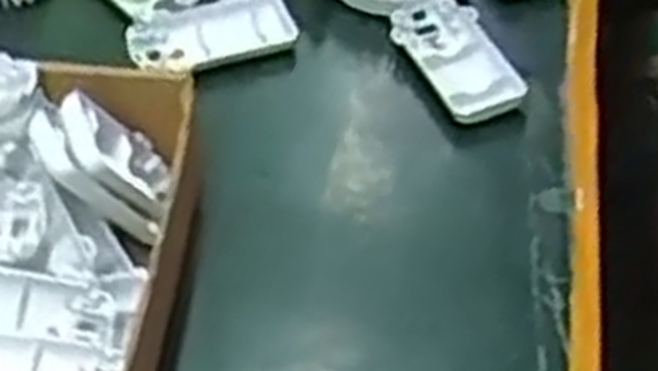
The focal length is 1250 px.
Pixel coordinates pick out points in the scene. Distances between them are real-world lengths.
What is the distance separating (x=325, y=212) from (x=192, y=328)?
110mm

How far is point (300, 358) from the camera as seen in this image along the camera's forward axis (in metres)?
0.591

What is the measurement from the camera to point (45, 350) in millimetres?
547

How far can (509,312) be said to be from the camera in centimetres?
61.6

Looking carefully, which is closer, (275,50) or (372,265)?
(372,265)

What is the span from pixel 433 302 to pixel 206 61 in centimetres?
20.8

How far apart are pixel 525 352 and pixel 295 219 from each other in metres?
0.158

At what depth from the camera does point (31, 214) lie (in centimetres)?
59.1

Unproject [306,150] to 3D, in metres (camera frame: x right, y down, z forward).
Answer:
(-0.013, -0.020, 0.720)

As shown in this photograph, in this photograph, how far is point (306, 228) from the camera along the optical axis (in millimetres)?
687

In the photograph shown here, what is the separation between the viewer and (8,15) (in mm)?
759

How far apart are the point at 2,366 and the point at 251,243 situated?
0.171 meters

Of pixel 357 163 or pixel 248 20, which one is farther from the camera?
pixel 248 20

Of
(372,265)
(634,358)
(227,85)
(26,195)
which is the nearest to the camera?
(26,195)

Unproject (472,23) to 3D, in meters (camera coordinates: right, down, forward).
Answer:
(0.084, -0.095, 0.733)

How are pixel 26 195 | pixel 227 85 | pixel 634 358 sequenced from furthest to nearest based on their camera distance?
pixel 634 358 → pixel 227 85 → pixel 26 195

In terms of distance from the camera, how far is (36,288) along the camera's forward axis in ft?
1.859

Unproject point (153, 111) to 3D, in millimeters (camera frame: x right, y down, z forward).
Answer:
(-90, -38, 647)

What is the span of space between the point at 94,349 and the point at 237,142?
19.6 cm

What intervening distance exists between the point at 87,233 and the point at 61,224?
1.5cm

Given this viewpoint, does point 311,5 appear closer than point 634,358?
Yes

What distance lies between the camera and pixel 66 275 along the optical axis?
1.884 ft

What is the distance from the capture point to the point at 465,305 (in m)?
0.622
